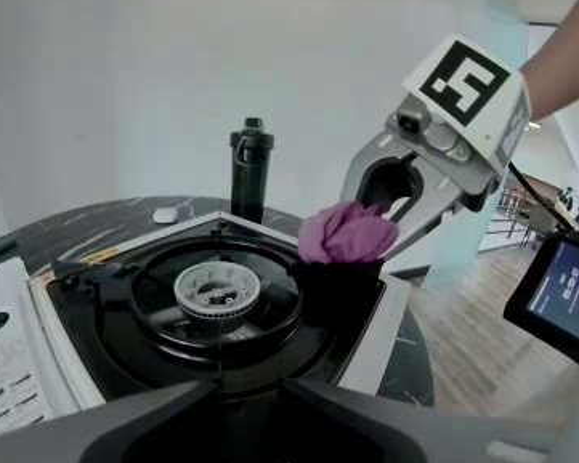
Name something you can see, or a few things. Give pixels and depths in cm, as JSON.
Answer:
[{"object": "black canister", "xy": [249, 172], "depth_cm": 46.2}, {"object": "cloth", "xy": [347, 233], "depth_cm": 19.6}]

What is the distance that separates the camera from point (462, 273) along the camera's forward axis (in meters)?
2.16

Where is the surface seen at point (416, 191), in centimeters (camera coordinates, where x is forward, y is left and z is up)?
(20.0, -10.7, 3.5)

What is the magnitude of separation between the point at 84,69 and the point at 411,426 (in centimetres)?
103.7

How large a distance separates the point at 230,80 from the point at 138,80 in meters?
0.31

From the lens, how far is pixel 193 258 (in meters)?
0.21

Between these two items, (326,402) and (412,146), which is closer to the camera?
(326,402)

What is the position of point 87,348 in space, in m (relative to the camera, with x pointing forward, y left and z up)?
(0.100, 0.116, -0.067)

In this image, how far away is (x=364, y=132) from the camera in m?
1.10

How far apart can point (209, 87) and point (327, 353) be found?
900 mm

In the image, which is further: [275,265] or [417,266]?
[417,266]

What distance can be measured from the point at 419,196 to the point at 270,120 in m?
0.83

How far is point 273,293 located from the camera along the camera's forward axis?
0.18 m

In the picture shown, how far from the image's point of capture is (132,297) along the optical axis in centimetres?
13.7

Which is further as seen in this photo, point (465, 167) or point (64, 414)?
point (465, 167)

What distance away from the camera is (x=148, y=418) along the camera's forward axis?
49 mm

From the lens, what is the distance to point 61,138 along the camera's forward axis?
1.970ft

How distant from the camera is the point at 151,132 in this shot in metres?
0.74
